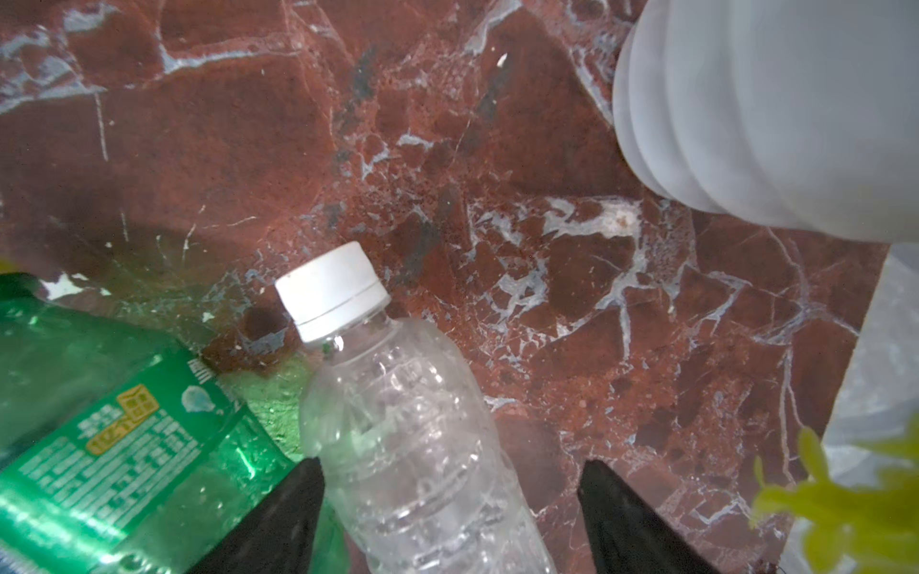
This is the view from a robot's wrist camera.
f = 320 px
To extend this photo's scene beyond the green bottle seen at column 141, row 461, continuing away from the gripper, should I add canvas on the right or left edge?
a. right
b. left
b. left
If the frame were rotated by two half-turns, where would the matt white cap seen at column 330, row 292 sit relative to the green bottle seen at column 141, row 461, left or right?
a. left
b. right
b. right
